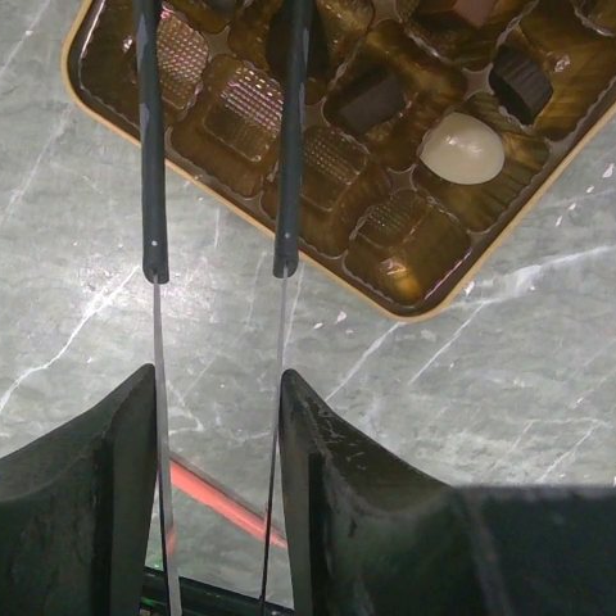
**Question:** Going 20 centimeters along the direction the fingers point: short of the chocolate near (519, 80) still?
[1] Yes [2] No
**Answer:** 2

**Question:** The gripper needs to line up with the golden-tan rectangular compartment box near (402, 227); what side-to-side move does that take?
[1] 7.7 centimeters to the left [2] 7.7 centimeters to the right
**Answer:** 2

**Question:** By how much, and which way, is the chocolate near (519, 80) off to the side of the gripper?
[1] 11.1 centimeters to the right [2] 11.1 centimeters to the left
**Answer:** 1

**Question:** How far away along the pointing direction is the golden-tan rectangular compartment box near (402, 227) from the gripper fingertips?
[1] 10.7 centimeters [2] 23.4 centimeters
**Answer:** 1

